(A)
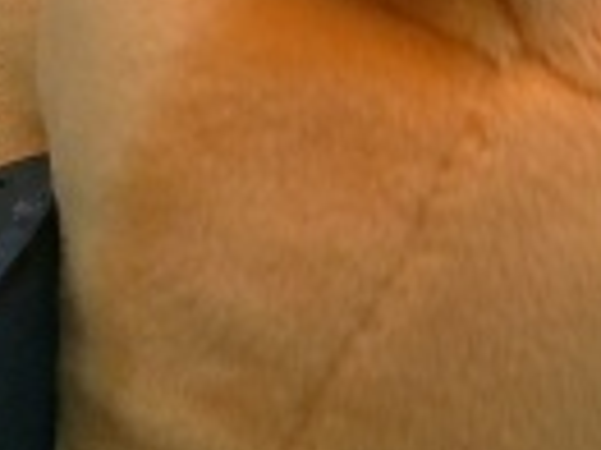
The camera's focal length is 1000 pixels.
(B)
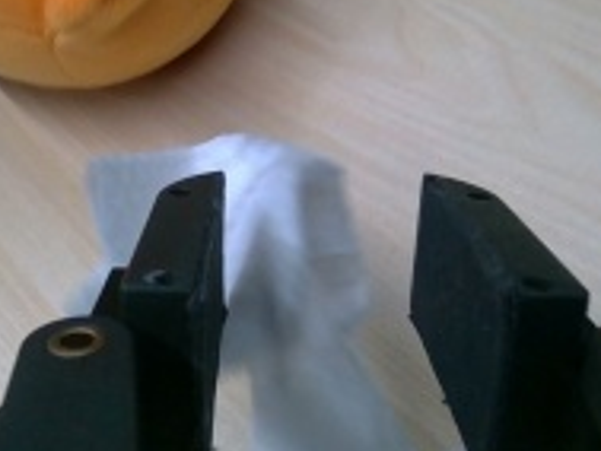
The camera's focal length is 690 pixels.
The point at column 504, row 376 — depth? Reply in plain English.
The distance from the camera to the point at column 504, row 376 is 76 mm.
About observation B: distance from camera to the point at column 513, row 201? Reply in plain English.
The estimated depth of the point at column 513, row 201 from the camera is 181 mm.
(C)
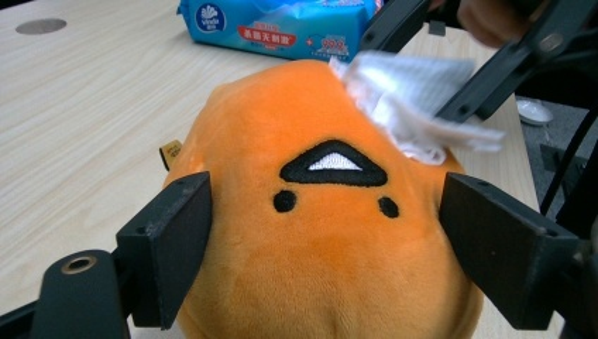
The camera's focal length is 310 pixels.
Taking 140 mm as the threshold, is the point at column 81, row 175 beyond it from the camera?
Yes
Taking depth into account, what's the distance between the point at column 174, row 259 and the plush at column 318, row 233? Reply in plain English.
The vector from the point at column 174, row 259 to the plush at column 318, row 233 has a length of 34 mm.
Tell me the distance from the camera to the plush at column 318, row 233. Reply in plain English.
From where the picture was taken, the plush at column 318, row 233 is about 78 mm away.
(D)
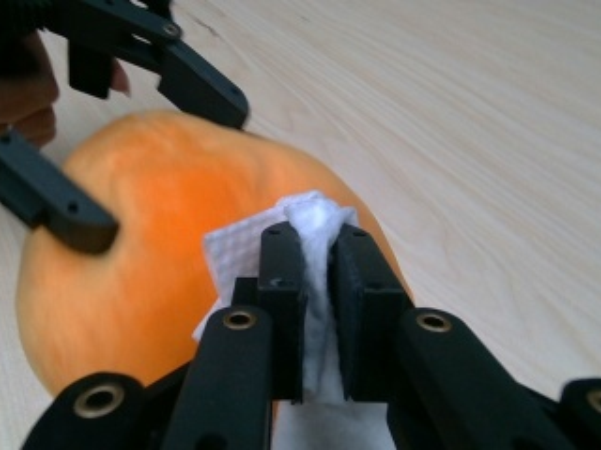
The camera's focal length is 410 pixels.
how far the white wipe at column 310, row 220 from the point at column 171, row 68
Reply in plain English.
Measured point to point, the white wipe at column 310, row 220 and the point at column 171, row 68 are 97 mm apart.
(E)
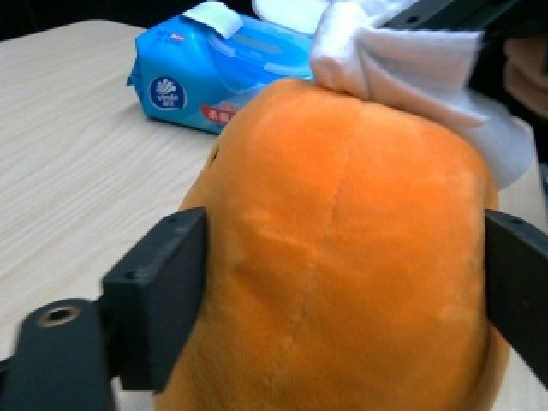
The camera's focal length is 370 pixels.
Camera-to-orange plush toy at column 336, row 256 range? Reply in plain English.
In camera coordinates, the orange plush toy at column 336, row 256 has a depth of 73 mm.
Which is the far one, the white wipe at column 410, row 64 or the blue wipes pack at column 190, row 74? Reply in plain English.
When the white wipe at column 410, row 64 and the blue wipes pack at column 190, row 74 are compared by camera distance, the farther is the blue wipes pack.
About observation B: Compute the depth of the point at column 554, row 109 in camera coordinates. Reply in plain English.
Along the camera's viewing axis, the point at column 554, row 109 is 194 mm out.
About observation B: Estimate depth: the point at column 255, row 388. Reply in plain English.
The distance from the camera to the point at column 255, row 388 comes out to 156 mm.
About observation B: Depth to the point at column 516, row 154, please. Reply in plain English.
The camera sees the point at column 516, row 154 at a depth of 189 mm.
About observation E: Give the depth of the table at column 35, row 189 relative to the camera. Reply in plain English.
The table at column 35, row 189 has a depth from the camera of 263 mm.
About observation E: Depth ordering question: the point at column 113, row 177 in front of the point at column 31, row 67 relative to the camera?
Yes
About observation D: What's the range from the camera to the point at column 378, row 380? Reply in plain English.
The camera is separated from the point at column 378, row 380 by 76 mm.
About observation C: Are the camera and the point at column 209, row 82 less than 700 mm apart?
Yes
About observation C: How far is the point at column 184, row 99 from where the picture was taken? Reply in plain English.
Looking through the camera, the point at column 184, row 99 is about 264 mm away.
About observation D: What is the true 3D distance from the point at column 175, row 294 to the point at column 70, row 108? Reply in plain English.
distance from the point at column 175, row 294 to the point at column 70, row 108 is roughly 271 mm
